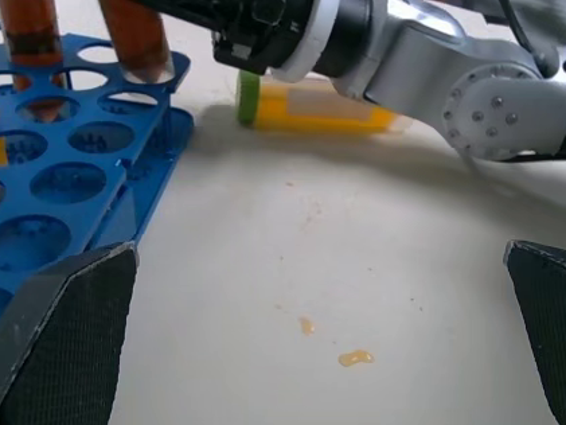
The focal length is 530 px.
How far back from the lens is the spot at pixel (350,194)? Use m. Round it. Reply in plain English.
0.29 metres from the camera.
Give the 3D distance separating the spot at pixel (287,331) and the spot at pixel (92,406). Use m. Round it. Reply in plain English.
About 0.14 metres apart.
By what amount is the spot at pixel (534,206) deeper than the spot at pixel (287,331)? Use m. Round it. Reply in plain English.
Roughly 0.09 metres.
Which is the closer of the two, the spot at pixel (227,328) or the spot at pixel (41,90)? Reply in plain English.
Closer: the spot at pixel (227,328)
